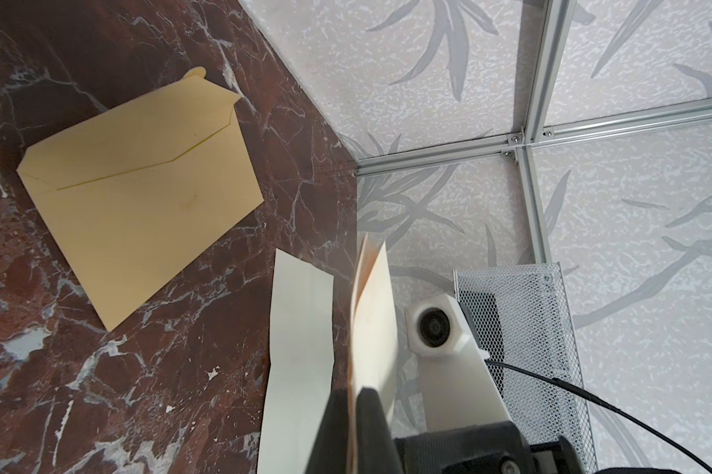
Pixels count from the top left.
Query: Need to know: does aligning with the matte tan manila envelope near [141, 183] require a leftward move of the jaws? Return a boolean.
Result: True
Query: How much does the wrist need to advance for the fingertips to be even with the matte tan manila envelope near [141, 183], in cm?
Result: 19.3 centimeters.
